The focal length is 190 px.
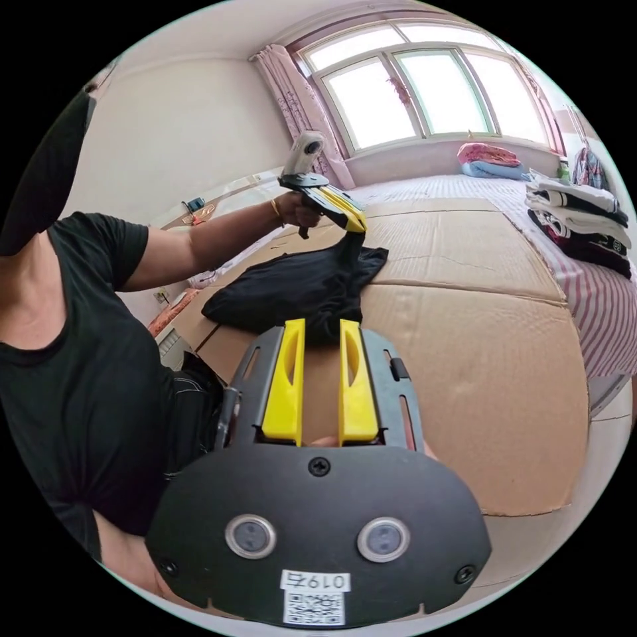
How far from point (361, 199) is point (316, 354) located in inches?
72.27

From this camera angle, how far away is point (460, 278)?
30.5 centimetres

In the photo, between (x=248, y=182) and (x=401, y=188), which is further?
(x=248, y=182)

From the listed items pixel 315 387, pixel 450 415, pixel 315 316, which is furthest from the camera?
pixel 315 316

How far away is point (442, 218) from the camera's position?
0.564 metres

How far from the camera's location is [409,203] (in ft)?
2.844

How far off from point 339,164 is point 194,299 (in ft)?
9.682

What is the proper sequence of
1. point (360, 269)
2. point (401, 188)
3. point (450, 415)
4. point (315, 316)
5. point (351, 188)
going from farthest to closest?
point (351, 188), point (401, 188), point (360, 269), point (315, 316), point (450, 415)

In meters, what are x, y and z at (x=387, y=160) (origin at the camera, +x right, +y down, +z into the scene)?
(0.987, -2.439, 2.060)

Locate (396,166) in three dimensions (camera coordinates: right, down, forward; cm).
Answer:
(111.7, -233.8, 205.2)

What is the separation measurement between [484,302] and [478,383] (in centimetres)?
15.6

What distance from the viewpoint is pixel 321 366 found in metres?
0.288

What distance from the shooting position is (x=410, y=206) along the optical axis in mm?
809

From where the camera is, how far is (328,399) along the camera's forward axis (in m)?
0.245

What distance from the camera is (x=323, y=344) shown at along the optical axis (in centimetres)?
31.9

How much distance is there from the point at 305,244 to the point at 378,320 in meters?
0.690

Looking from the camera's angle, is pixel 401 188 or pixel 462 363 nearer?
pixel 462 363

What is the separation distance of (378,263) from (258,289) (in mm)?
372

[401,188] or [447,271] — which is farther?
[401,188]

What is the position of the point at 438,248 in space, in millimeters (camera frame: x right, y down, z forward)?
(310, -199, 414)

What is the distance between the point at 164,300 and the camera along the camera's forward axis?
152.0cm

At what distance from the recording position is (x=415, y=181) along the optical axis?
1690 millimetres

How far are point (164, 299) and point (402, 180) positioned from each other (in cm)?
324.2
